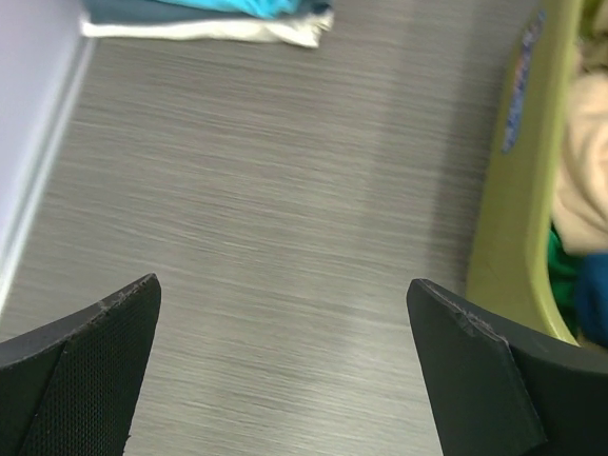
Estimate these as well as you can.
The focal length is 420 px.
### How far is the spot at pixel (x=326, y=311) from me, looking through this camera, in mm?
382 mm

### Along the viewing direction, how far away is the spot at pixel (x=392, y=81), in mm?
438 mm

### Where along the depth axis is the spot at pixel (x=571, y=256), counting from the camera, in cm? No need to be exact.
34 cm

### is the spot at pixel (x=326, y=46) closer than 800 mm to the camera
Yes

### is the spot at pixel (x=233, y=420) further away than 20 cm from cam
Yes

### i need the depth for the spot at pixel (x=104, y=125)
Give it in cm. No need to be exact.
43 cm

